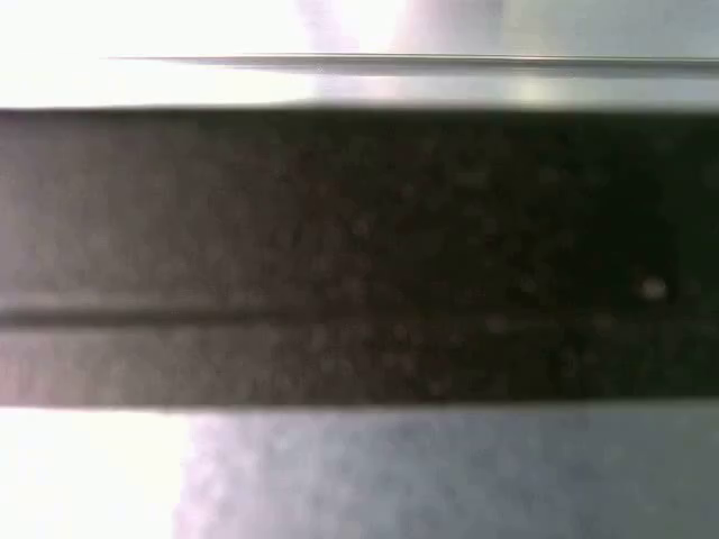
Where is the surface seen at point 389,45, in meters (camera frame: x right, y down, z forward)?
(0.014, -0.103, 0.195)

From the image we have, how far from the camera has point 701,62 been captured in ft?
0.642

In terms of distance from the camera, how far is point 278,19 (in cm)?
19.4

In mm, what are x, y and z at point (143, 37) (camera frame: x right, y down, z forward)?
(-94, -106, 194)

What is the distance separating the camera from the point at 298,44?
19.5cm

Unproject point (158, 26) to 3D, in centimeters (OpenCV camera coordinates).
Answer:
(-8.7, -11.1, 19.3)

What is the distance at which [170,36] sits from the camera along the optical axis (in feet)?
0.635

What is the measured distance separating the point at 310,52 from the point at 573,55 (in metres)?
0.117

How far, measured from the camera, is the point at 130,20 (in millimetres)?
193

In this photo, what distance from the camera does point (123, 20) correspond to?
0.193 meters

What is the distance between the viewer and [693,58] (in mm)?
196

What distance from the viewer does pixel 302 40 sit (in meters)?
0.195

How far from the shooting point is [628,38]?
196mm
